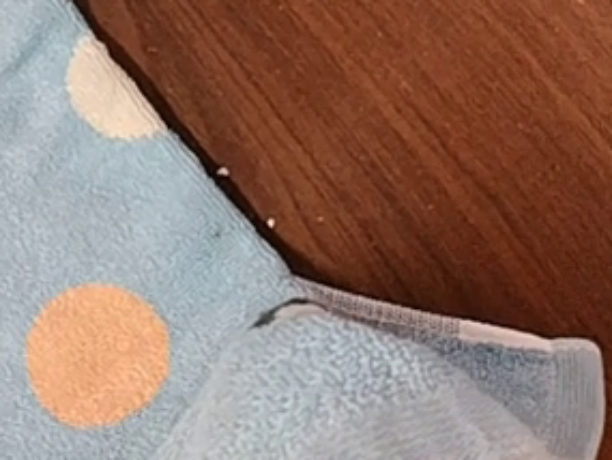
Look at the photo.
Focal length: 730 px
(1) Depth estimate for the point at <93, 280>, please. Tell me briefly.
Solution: Relative to the camera, the point at <93, 280> sits at a depth of 21.5 cm.
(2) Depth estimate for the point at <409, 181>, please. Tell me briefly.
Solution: Relative to the camera, the point at <409, 181> sits at a depth of 21.4 cm.
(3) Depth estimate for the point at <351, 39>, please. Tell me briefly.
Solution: Relative to the camera, the point at <351, 39> sits at a depth of 21.9 cm.
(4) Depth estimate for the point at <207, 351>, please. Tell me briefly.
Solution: Relative to the camera, the point at <207, 351> sits at a depth of 20.9 cm.
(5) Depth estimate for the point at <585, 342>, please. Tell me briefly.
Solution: Relative to the camera, the point at <585, 342> sits at a depth of 20.4 cm.
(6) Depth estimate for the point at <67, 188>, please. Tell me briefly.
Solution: Relative to the camera, the point at <67, 188> sits at a depth of 21.9 cm.
